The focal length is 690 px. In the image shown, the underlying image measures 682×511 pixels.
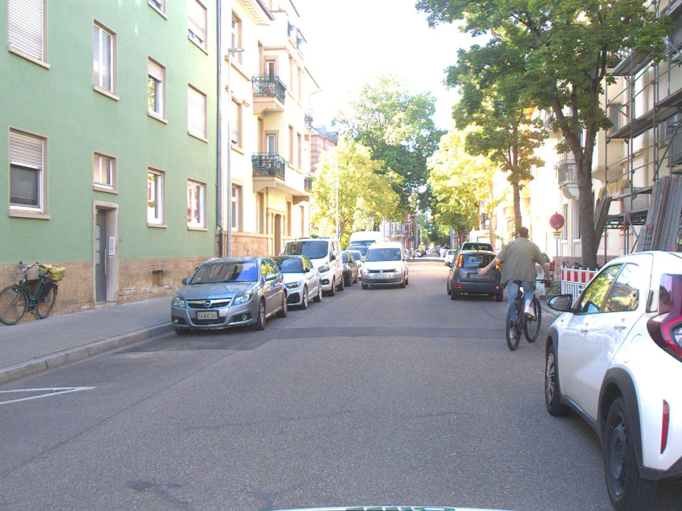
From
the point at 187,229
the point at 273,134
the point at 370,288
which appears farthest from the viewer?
the point at 273,134

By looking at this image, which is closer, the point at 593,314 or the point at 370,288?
the point at 593,314

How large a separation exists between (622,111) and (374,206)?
35284 mm

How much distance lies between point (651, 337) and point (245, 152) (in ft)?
86.2

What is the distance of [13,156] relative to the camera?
1349 centimetres

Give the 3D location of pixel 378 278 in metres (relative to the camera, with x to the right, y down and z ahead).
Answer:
(1.50, 0.86, 27.24)

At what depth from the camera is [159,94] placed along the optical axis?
20735 mm

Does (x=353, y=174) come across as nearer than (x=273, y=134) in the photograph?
No

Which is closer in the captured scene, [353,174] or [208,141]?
[208,141]

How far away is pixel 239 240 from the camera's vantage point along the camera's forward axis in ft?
93.0

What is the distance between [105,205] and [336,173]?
148 feet

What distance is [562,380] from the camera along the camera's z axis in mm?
6183

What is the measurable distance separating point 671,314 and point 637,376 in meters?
0.39

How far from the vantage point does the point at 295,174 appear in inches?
1378

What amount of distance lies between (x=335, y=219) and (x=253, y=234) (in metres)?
33.3

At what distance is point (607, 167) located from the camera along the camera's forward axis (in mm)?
25157

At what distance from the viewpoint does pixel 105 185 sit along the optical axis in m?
17.2

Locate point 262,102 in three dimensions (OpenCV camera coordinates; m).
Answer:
(-3.47, -6.47, 30.64)

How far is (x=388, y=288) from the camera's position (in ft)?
86.6

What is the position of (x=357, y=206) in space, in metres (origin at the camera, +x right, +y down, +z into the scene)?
(1.42, -4.03, 58.96)

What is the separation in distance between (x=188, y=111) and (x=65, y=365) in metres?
13.9

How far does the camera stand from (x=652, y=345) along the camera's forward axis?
12.8 feet

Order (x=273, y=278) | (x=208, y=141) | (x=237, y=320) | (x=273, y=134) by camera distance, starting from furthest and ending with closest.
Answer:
(x=273, y=134) > (x=208, y=141) > (x=273, y=278) > (x=237, y=320)
